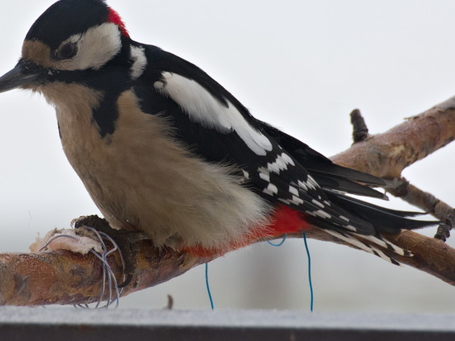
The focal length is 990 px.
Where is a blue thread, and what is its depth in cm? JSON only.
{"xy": [309, 272], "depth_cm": 45.9}
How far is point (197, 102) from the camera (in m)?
0.45
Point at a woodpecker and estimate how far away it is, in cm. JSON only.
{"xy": [184, 144], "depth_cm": 44.5}
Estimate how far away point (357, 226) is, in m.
0.47
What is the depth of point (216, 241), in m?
0.46
